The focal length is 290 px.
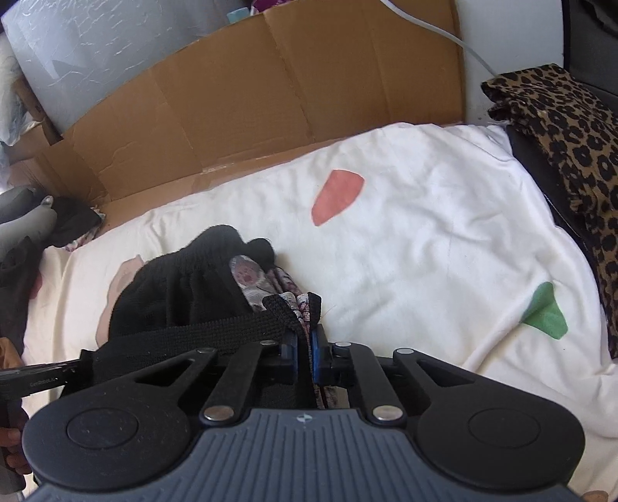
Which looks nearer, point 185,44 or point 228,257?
point 228,257

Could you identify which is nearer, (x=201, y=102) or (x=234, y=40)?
(x=234, y=40)

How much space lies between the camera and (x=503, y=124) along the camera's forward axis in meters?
0.281

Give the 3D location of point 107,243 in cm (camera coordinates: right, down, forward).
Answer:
(-33.3, -3.4, 39.4)

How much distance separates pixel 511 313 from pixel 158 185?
1.928 ft

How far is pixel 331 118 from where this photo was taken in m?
0.364

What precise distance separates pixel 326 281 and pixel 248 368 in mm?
164

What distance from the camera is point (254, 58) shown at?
0.987ft

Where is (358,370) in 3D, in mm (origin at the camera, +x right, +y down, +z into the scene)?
(15, 31, 78)

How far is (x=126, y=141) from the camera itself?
1.400 ft

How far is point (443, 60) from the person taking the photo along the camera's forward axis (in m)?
0.259

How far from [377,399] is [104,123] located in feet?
1.963

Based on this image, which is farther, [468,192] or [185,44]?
[185,44]

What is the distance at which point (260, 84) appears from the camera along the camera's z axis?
0.332 meters

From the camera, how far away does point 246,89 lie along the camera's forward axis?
34.0 centimetres

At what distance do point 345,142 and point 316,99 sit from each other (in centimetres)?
7.7

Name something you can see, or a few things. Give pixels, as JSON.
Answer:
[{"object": "black webbing strap", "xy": [216, 324]}, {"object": "leopard-print cloth", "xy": [572, 155]}]

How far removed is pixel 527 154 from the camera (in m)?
0.218
